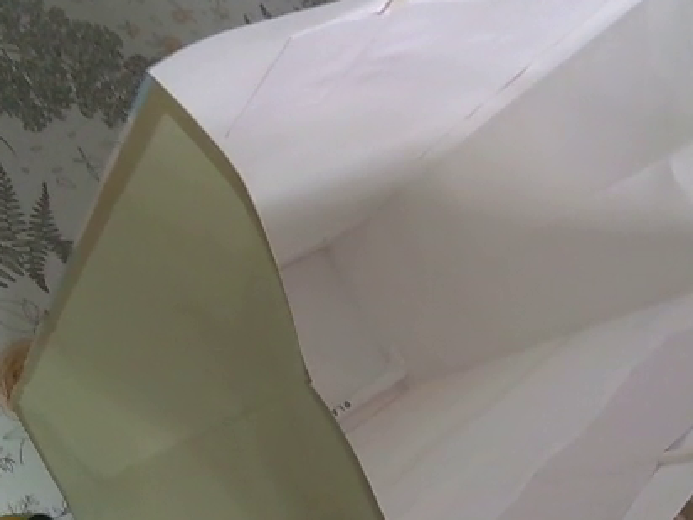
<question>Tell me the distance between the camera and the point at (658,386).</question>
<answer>8.2 inches</answer>
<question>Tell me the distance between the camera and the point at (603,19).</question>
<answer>9.3 inches</answer>
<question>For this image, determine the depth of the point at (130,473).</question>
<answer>8.3 inches</answer>
